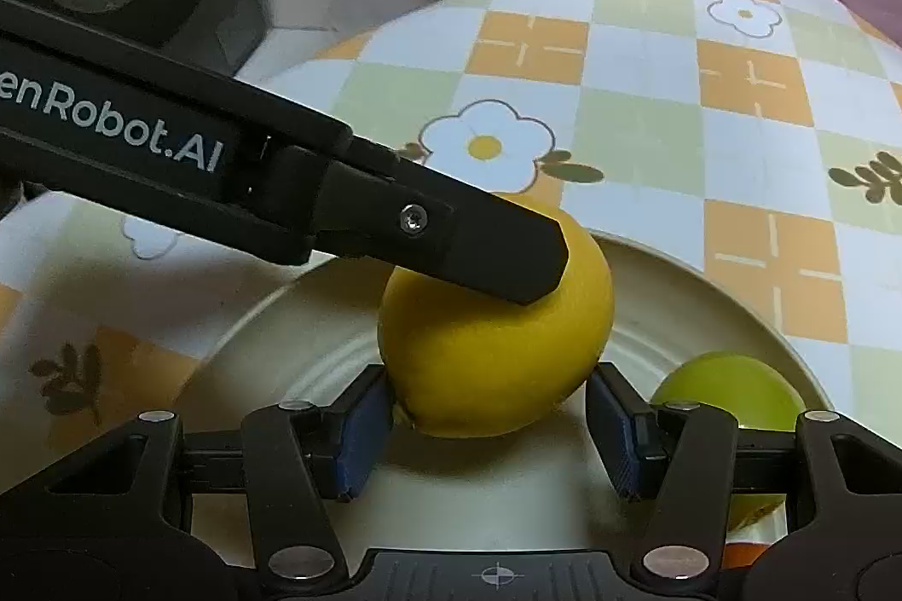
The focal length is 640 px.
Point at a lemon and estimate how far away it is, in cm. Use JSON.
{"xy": [474, 363], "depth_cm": 12.0}
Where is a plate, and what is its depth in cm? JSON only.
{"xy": [535, 487], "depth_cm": 16.9}
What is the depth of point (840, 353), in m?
0.193
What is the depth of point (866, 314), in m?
0.201
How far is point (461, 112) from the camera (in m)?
0.276
